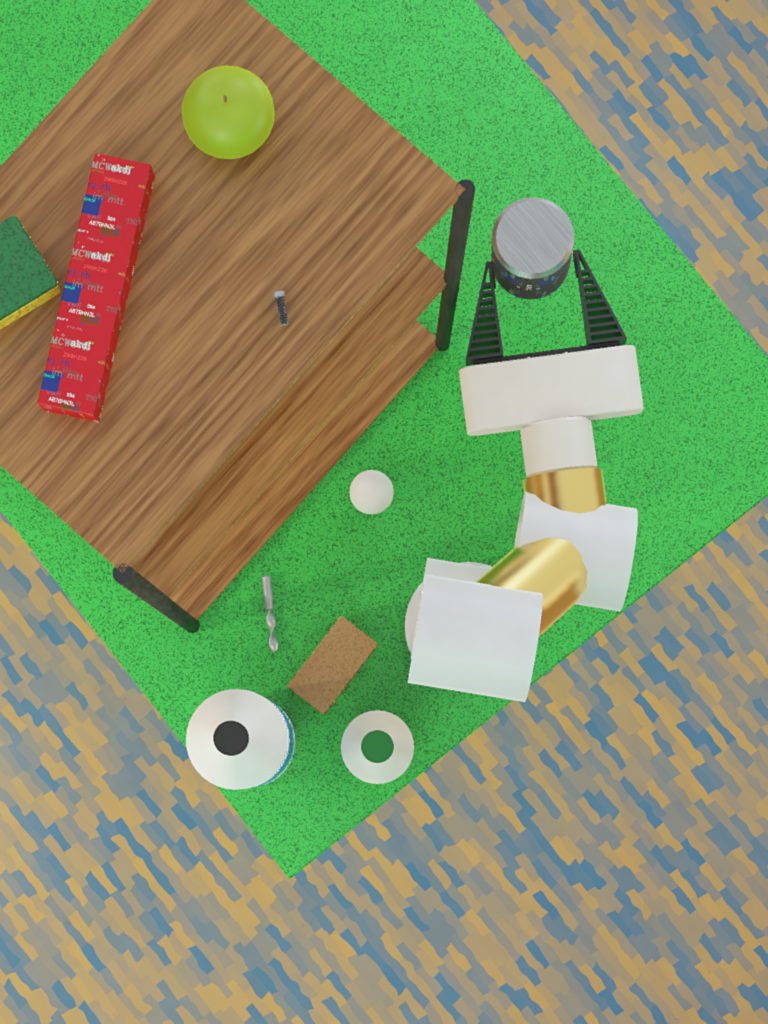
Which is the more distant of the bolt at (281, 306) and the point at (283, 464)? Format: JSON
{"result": "point at (283, 464)"}
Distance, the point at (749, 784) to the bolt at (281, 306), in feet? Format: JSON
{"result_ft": 5.2}
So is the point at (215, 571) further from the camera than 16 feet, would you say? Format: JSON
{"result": false}
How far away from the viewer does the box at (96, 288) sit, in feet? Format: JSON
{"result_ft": 5.5}
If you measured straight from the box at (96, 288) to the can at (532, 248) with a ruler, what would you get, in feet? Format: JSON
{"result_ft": 1.8}
